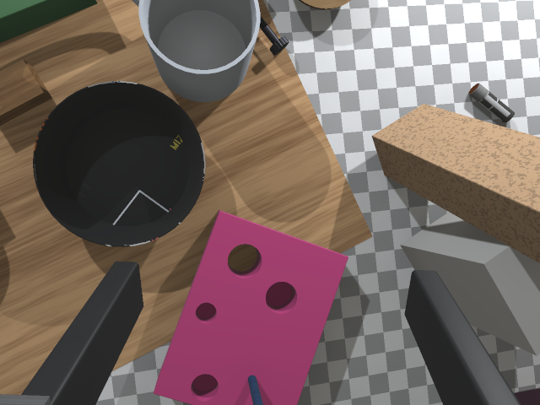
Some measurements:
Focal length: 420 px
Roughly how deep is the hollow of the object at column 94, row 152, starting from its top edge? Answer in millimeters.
33 millimetres
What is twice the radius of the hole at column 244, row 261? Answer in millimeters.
31 millimetres
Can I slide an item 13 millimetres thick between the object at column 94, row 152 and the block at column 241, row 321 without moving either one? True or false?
true
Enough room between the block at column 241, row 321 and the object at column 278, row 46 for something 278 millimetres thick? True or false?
false
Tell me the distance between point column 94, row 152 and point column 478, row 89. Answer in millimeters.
385 millimetres
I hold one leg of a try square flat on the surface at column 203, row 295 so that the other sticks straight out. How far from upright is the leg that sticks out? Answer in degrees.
0 deg
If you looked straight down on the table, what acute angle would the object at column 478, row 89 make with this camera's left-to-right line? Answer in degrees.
36 deg
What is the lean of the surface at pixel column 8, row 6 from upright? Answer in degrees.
90 deg
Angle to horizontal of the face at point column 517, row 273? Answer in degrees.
0 deg
